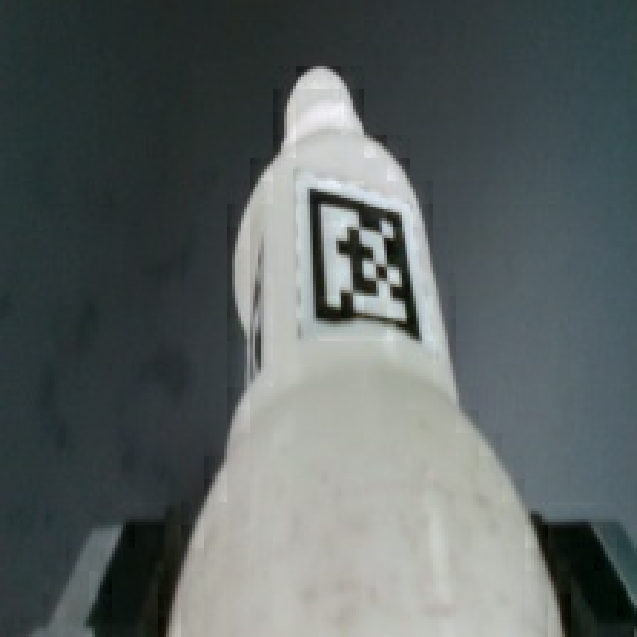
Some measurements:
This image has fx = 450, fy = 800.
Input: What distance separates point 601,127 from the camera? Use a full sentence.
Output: The distance between the lens and point 601,127 is 25.7 centimetres.
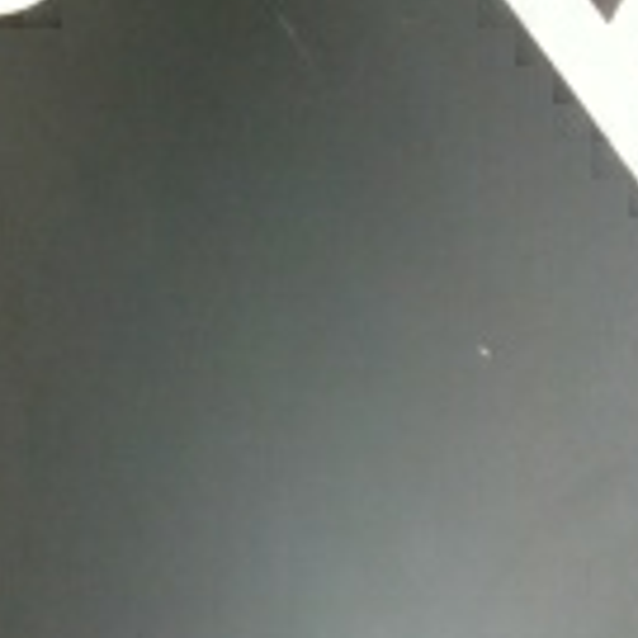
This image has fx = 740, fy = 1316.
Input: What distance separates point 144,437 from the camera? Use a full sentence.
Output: The distance between the lens and point 144,437 is 21.0 centimetres.
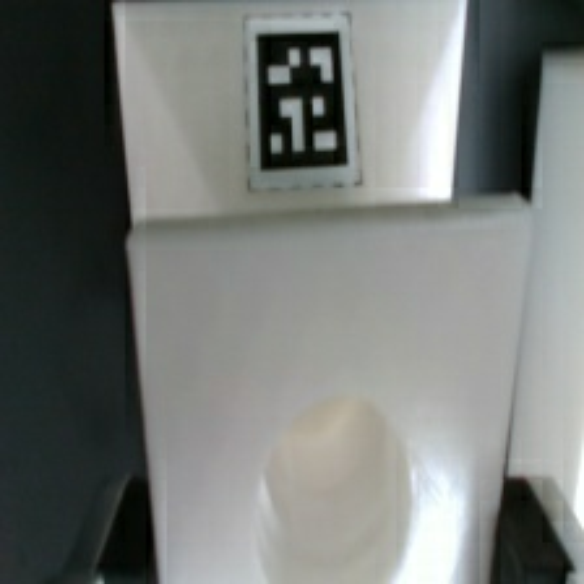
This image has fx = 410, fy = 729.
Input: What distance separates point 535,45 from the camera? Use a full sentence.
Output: The distance between the lens and point 535,45 is 11.8 centimetres.
